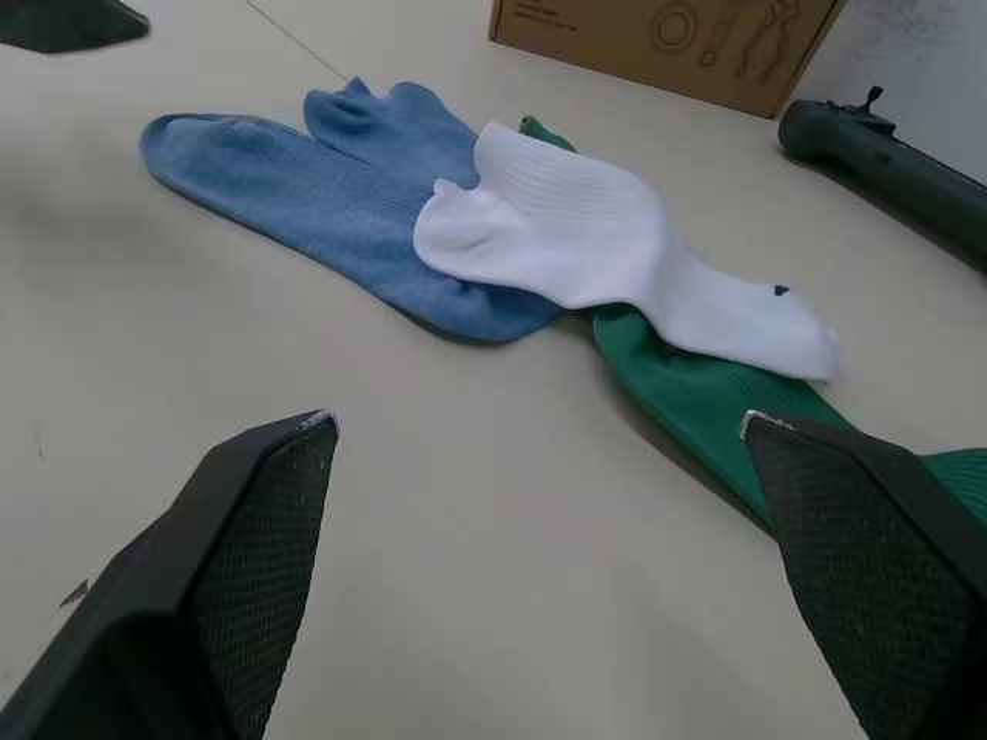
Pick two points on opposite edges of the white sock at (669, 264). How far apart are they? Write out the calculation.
Actual size ≈ 17.8 cm
Endpoints: (435, 187), (815, 313)
Size in the image = √((815 − 435)² + (313 − 187)²) = 400 px
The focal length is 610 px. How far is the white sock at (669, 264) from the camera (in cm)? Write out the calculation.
Depth = focal length × actual size ÷ size in the image = 610 × 17.8 ÷ 400 = 27.1 cm
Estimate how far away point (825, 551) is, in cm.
7.8
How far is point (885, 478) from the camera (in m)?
0.068
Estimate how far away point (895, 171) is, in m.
0.405
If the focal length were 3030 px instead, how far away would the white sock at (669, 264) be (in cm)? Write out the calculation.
Depth = focal length × actual size ÷ size in the image = 3030 × 17.8 ÷ 400 = 134.8 cm
